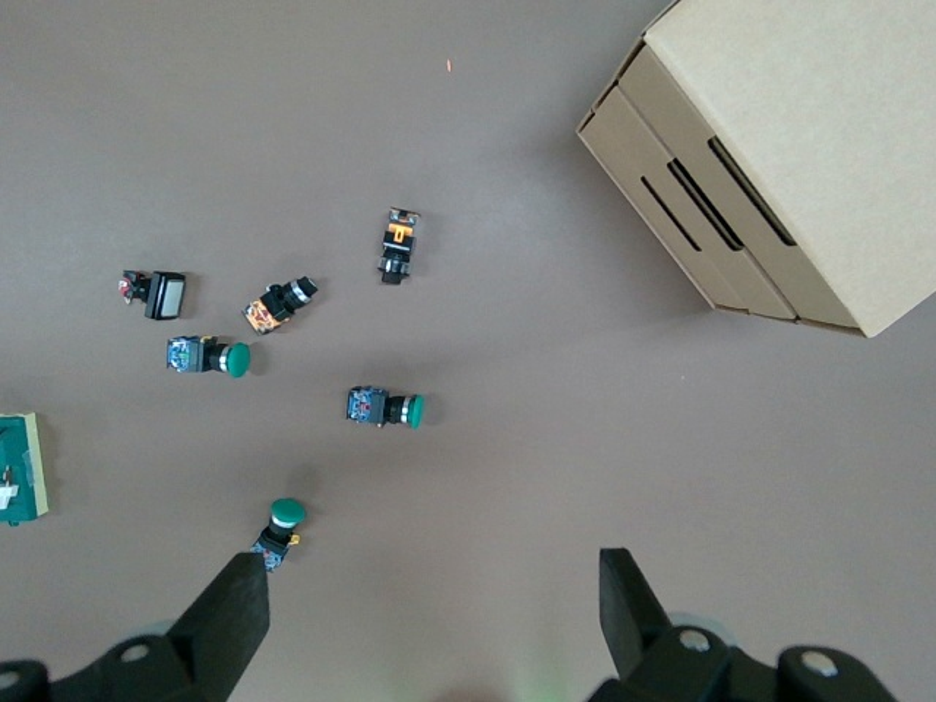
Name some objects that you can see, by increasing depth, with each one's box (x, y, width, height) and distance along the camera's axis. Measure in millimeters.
small black device: [379, 208, 42, 77], 572 mm
small black device: [118, 271, 68, 49], 588 mm
small black device: [243, 276, 74, 59], 591 mm
small black device: [167, 335, 83, 42], 597 mm
teal box: [0, 414, 48, 112], 625 mm
small black device: [250, 499, 56, 73], 634 mm

